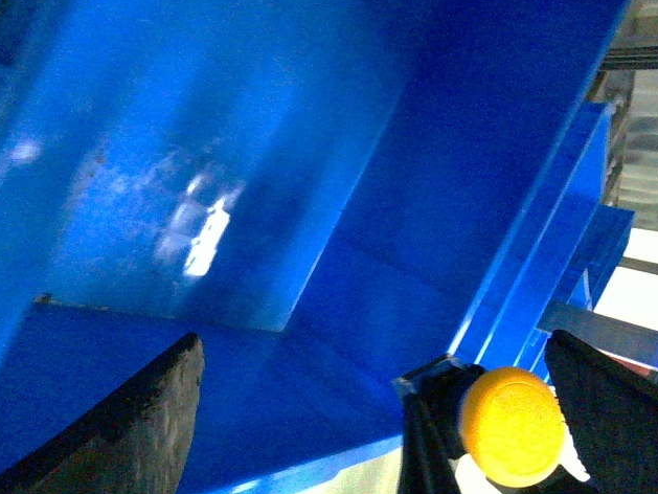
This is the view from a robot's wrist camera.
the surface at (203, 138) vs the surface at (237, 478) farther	The surface at (203, 138)
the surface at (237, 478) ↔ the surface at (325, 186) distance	28 centimetres
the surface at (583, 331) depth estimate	80 centimetres
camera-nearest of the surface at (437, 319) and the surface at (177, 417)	The surface at (177, 417)
